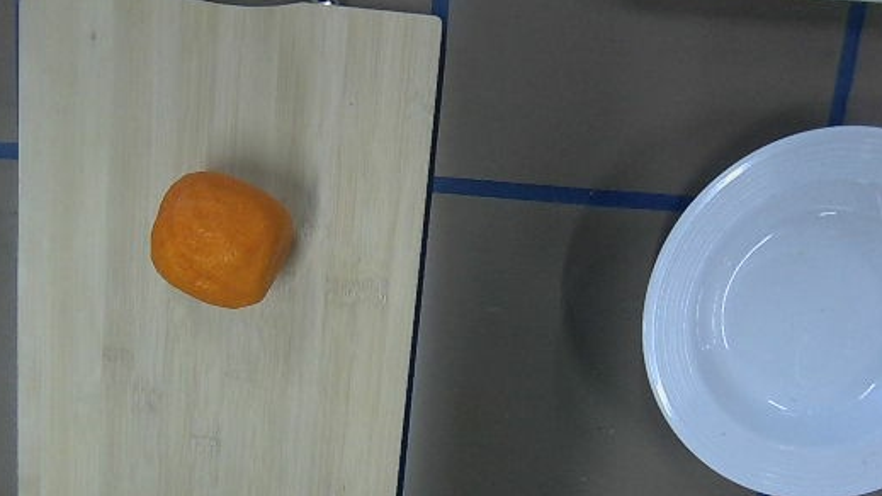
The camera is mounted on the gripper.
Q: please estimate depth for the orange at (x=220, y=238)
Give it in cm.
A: 41.1 cm
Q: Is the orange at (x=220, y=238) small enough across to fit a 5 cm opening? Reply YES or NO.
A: NO
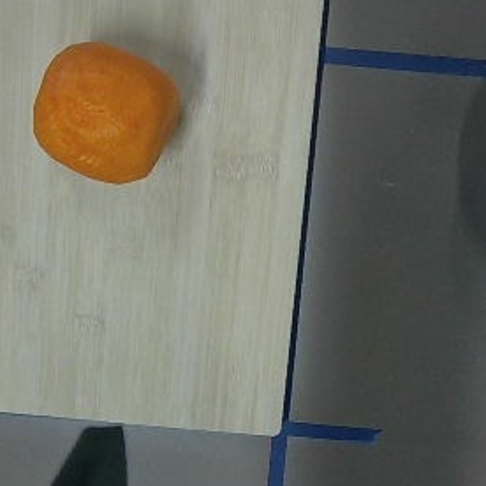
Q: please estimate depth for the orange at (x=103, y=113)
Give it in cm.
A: 41.3 cm
